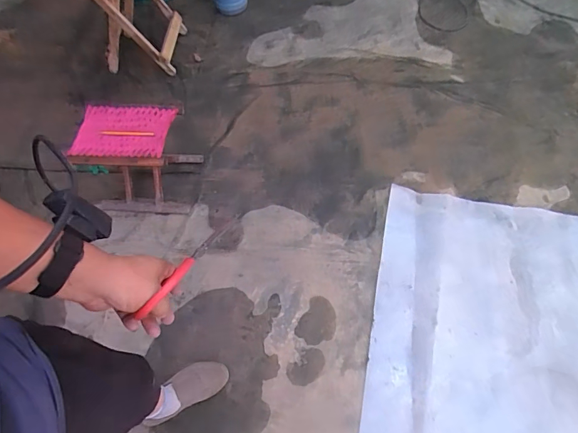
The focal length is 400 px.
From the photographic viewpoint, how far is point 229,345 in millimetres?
1176

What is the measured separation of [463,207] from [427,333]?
44.3cm

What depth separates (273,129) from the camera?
154.3 centimetres

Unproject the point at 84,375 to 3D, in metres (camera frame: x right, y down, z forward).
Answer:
(-0.270, 0.211, 0.531)

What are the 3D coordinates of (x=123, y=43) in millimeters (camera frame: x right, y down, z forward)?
(-709, -740, 1716)

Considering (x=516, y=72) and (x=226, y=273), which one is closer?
(x=226, y=273)

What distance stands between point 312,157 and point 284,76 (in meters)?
0.432

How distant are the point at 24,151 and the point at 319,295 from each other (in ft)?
4.413

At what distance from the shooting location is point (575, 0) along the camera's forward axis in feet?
5.389

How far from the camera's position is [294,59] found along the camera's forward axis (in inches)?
67.74

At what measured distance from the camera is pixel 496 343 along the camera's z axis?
112.4cm

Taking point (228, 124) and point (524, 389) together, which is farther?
point (228, 124)

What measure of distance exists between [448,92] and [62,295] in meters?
1.498

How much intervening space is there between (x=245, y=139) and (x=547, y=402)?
1236 mm

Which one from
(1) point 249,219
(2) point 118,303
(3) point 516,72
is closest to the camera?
(2) point 118,303

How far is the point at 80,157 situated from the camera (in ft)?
3.901

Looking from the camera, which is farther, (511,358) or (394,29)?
(394,29)

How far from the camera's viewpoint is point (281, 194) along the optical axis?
1432 millimetres

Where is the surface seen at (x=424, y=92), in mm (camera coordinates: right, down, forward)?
(524, -477, 1549)

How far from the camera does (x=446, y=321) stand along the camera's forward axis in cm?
115.2

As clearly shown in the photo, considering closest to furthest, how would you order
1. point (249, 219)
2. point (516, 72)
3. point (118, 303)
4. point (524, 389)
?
point (118, 303), point (524, 389), point (249, 219), point (516, 72)

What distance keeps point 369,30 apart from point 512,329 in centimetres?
130.2

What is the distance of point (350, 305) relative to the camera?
121.2cm
